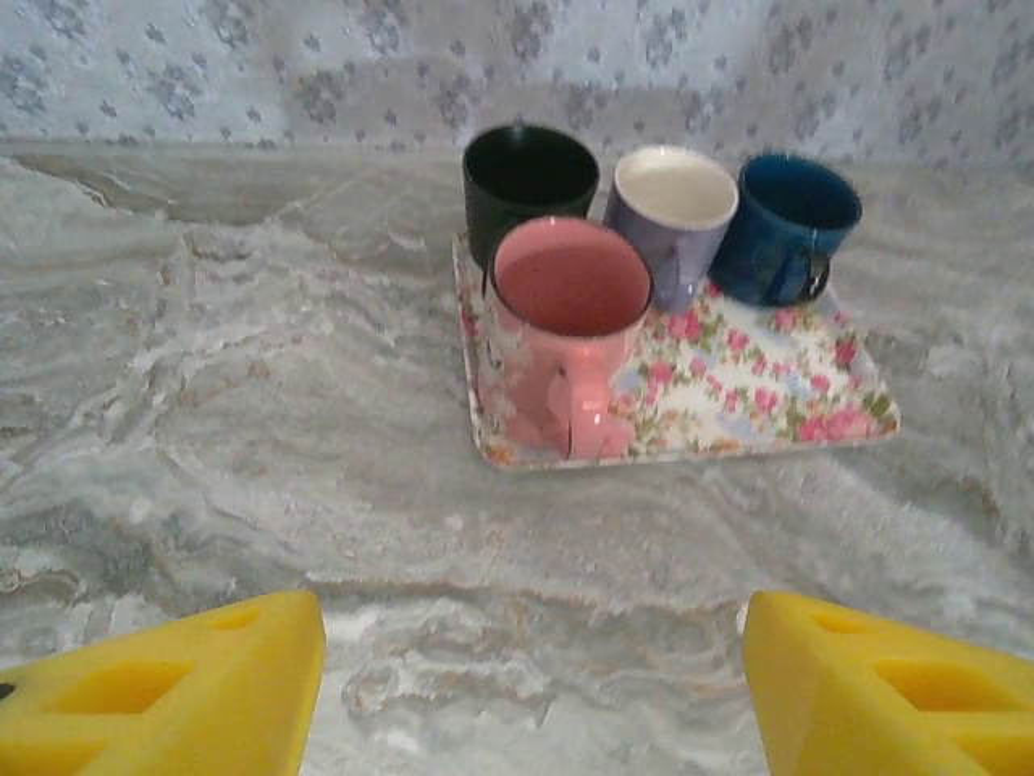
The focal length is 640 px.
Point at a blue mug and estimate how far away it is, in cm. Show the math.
Pixel: (798, 210)
Edges: (765, 306), (811, 161)
Apparent span = √((811 − 765)² + (306 − 161)²) = 152 px
Physical span ≈ 11.2 cm
Distance = focal length × physical span / apparent span = 640 × 11.2 / 152 = 47.2 cm
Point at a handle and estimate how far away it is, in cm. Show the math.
Pixel: (579, 388)
Edges: (576, 356), (581, 458)
Apparent span = √((581 − 576)² + (458 − 356)²) = 102 px
Physical span ≈ 4.9 cm
Distance = focal length × physical span / apparent span = 640 × 4.9 / 102 = 30.7 cm
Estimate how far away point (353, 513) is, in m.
0.368
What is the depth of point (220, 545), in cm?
34.9
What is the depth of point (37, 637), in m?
0.313
